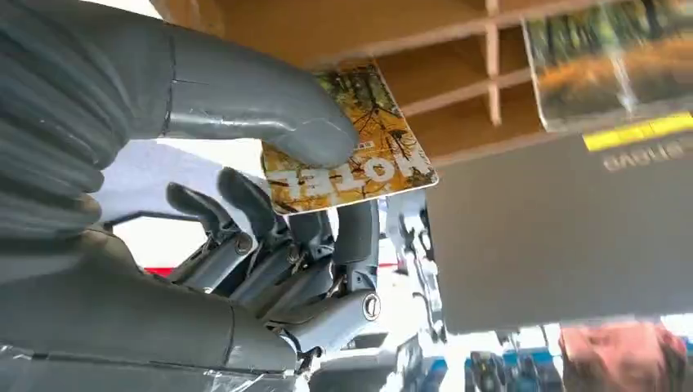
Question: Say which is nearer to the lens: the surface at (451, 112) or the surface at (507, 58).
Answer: Comparing the surface at (451, 112) and the surface at (507, 58), the smaller distance from the camera belongs to the surface at (507, 58).

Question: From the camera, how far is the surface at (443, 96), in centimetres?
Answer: From the lens, the surface at (443, 96) is about 14.6 cm away.

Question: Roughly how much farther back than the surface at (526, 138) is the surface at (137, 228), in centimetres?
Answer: The extra depth of the surface at (137, 228) over the surface at (526, 138) is 293.3 cm.

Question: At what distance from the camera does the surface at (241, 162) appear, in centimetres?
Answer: The depth of the surface at (241, 162) is 50.0 cm.

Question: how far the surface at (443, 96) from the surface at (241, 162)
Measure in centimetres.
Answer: A straight line from the surface at (443, 96) to the surface at (241, 162) would be 40.1 cm long.

